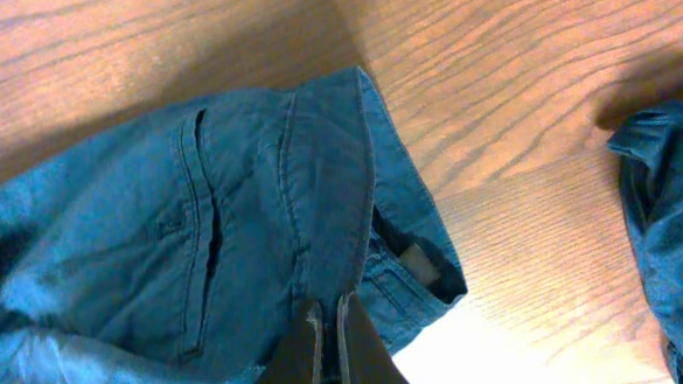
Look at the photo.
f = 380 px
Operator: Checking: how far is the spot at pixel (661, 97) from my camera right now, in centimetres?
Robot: 28.9 cm
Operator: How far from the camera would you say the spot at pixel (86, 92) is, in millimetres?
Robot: 279 mm
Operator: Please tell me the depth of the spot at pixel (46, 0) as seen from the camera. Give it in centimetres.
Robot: 26.3 cm
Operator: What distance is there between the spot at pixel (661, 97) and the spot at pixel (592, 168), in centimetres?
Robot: 6.9 cm
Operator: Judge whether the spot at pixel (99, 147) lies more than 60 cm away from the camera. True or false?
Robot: False
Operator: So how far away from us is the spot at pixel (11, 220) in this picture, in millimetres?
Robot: 289 mm
